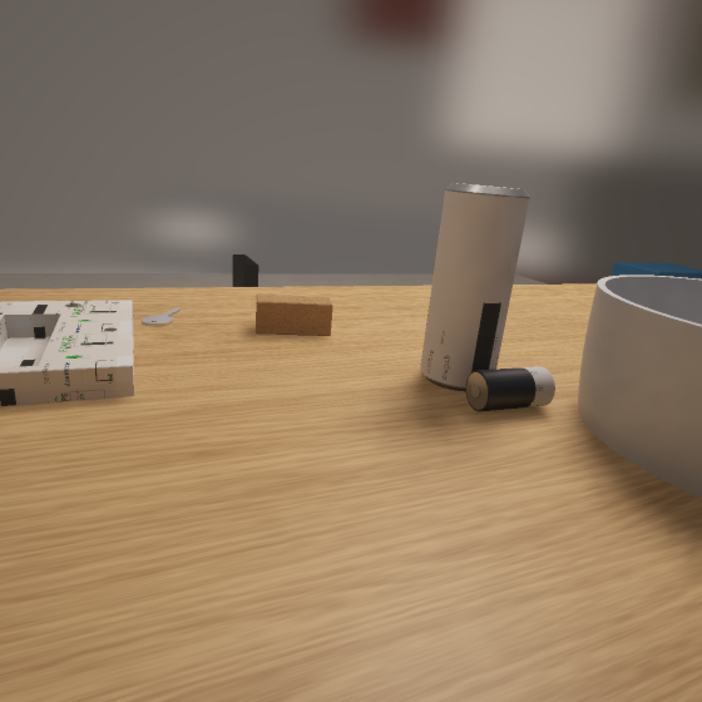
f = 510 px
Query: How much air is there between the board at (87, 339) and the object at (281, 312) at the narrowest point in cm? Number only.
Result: 9.4
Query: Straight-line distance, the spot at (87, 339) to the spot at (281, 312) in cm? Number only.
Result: 15.0
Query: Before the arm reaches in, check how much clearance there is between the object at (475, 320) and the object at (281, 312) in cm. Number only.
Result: 9.5
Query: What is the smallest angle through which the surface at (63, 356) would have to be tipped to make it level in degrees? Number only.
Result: 0
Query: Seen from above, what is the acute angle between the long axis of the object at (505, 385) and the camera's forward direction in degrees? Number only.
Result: 69
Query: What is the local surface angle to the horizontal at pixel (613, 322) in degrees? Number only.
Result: 89
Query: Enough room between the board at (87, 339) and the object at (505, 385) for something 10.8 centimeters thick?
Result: Yes.
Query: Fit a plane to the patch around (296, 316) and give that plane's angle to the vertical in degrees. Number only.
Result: 0
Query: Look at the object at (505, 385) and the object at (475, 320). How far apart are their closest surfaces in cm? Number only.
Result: 0.9
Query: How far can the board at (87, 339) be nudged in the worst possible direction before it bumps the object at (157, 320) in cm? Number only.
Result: 0.6
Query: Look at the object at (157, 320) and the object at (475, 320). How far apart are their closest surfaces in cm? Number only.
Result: 21.5
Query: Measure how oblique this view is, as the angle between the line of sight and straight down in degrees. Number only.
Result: 71
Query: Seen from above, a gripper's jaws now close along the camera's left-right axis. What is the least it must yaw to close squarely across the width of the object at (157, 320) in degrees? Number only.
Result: 5
